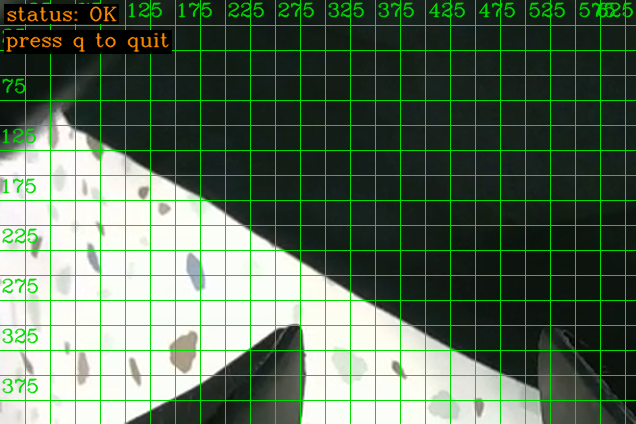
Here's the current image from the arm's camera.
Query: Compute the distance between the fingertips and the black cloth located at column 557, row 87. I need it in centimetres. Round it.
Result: 6cm
